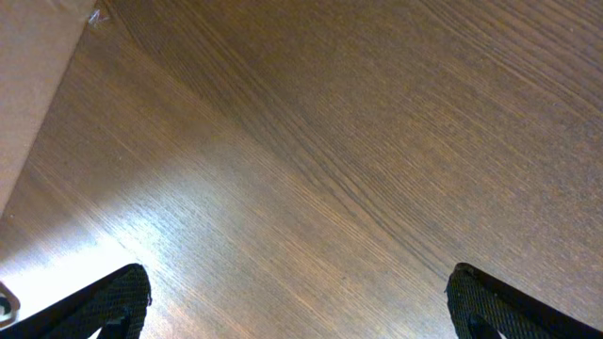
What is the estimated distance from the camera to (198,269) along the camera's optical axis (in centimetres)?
32.6

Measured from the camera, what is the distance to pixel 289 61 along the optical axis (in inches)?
10.73

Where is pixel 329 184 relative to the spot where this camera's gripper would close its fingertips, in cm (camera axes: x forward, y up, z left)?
(18.3, 2.1, -2.5)

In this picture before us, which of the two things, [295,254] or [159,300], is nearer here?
[295,254]

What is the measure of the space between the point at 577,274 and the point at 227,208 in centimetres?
30.3

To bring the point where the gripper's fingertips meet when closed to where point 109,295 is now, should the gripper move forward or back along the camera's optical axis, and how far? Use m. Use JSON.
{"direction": "back", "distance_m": 0.019}

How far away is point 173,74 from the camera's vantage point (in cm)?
30.3

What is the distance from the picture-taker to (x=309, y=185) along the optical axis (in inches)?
11.14

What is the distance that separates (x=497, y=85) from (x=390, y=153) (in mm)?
96

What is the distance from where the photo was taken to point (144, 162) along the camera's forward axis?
1.065 ft

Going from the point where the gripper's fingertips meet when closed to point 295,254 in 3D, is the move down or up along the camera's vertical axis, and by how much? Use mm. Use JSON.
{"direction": "down", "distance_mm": 48}

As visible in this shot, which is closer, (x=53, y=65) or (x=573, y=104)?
(x=573, y=104)

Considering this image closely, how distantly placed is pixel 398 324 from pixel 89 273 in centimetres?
35.6

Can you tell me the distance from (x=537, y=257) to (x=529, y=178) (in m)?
0.065

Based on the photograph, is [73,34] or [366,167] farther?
[73,34]

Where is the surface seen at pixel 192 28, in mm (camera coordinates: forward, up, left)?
(292, 136, 106)

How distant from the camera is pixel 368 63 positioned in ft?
0.840

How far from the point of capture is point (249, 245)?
0.306 meters

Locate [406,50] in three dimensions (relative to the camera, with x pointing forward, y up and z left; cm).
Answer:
(24.8, 9.8, -8.4)

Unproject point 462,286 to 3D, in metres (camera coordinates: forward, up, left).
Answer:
(0.088, -0.034, -0.046)

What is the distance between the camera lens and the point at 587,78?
0.724 feet

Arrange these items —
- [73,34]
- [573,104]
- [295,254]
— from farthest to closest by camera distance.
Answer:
1. [73,34]
2. [295,254]
3. [573,104]

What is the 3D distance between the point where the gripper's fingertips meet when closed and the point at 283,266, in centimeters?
21.5

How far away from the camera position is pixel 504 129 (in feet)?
0.780

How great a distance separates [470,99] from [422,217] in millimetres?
103

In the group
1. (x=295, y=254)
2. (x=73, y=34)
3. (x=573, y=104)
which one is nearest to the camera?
(x=573, y=104)

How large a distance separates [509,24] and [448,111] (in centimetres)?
7.5
